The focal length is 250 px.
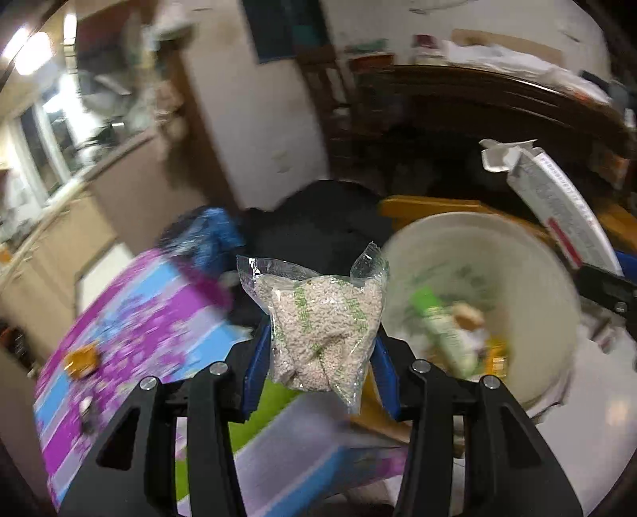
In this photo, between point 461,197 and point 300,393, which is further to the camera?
point 461,197

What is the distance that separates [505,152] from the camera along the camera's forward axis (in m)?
0.111

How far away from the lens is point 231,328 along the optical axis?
27.3 cm

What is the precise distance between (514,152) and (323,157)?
1501mm

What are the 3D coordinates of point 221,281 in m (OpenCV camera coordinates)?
(-0.423, 0.079, 0.985)

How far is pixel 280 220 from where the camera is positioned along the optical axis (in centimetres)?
109.4

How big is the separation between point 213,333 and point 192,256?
0.705m

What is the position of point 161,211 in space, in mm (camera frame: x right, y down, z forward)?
(-832, -271, 1056)

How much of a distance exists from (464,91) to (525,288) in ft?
1.467

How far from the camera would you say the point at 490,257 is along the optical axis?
0.304 metres

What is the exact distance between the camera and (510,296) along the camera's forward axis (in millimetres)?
295

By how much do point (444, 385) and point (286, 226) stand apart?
973 mm

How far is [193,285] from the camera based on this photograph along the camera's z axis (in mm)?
348

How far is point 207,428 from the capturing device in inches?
1.90

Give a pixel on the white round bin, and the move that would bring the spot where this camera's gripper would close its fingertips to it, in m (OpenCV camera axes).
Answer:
(514, 255), offset (0.274, -0.046, 0.135)

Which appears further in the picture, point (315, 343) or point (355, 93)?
point (355, 93)

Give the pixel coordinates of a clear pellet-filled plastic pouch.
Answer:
(319, 317)

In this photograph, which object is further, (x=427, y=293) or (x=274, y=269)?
(x=427, y=293)

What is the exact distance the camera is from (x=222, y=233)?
908 mm
